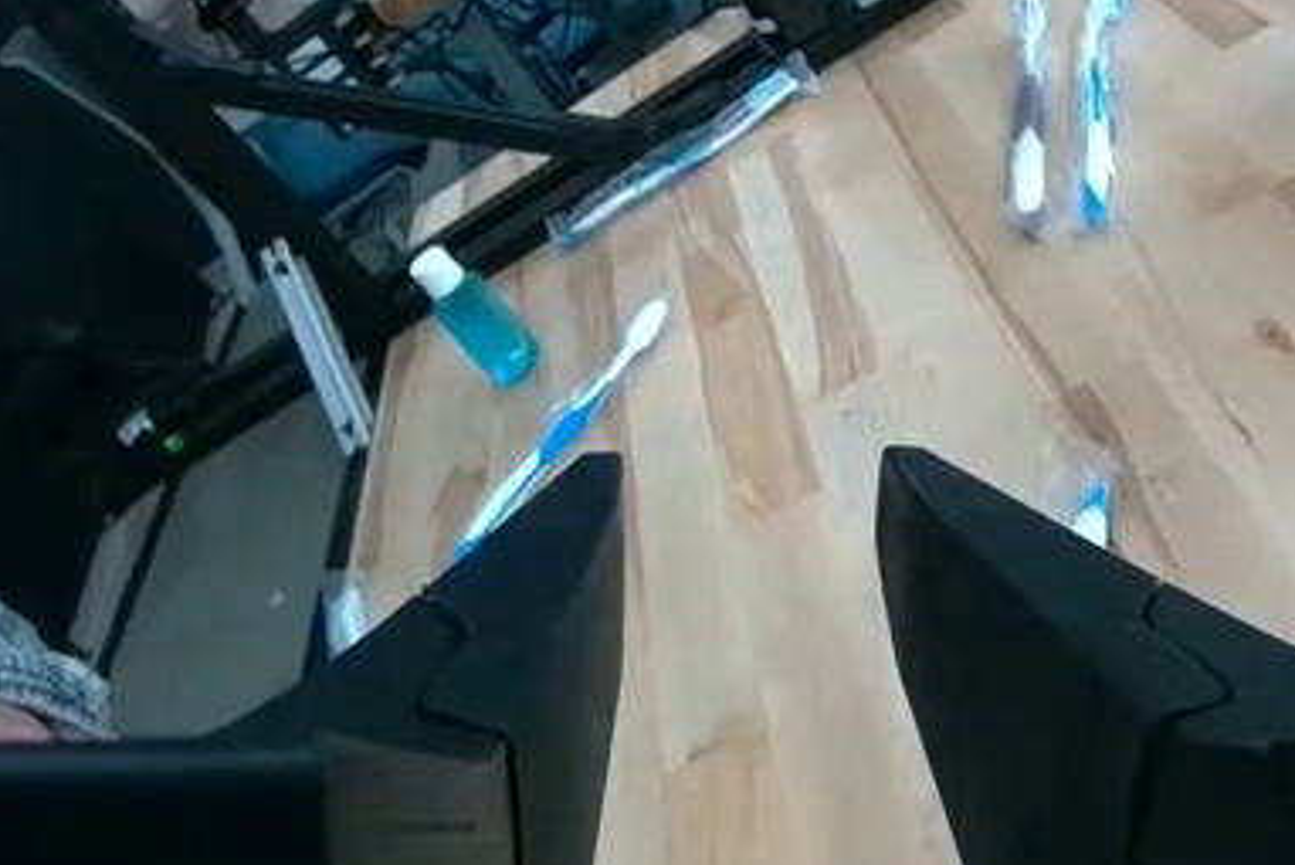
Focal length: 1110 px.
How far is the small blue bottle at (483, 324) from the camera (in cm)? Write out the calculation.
Physical size: about 9.2 cm
Edge pixels: (420, 255), (528, 373)
Size in pixels = sqrt((528 - 420)^2 + (373 - 255)^2) = 160 px
Distance = focal length * physical size / size in pixels = 1110 * 9.2 / 160 = 63.8 cm
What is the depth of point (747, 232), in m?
0.621
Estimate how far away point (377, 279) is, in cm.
77.4
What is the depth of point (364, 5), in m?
1.762
